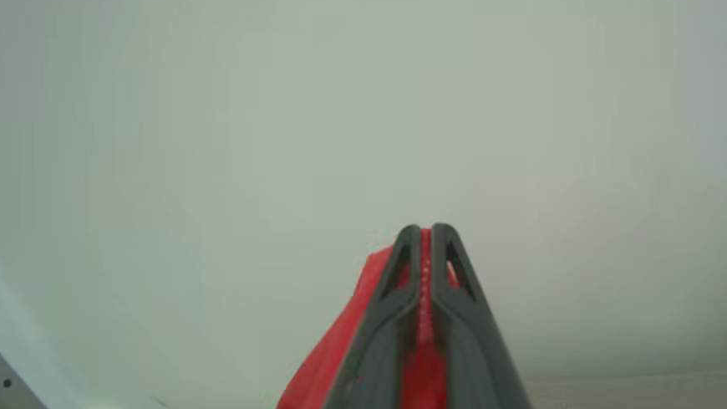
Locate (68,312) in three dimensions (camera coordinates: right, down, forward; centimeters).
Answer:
(-37.4, 13.8, 54.3)

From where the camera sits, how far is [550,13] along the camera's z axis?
341mm

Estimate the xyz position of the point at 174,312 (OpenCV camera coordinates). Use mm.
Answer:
(-230, 133, 516)

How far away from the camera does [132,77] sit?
426 mm

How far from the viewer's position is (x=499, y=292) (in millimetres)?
435

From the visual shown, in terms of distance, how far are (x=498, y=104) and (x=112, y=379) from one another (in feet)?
1.991

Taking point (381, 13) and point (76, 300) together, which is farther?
point (76, 300)

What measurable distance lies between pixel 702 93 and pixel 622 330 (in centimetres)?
26.7

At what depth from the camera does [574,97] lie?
0.359m

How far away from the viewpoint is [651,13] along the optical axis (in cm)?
32.4

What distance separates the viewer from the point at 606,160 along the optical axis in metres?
0.371

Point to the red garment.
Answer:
(319, 392)

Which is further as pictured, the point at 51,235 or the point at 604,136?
the point at 51,235

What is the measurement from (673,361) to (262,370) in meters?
0.512

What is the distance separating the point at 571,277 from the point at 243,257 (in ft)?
1.209

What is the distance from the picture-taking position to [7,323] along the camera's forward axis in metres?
0.567

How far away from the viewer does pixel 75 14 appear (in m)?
0.412
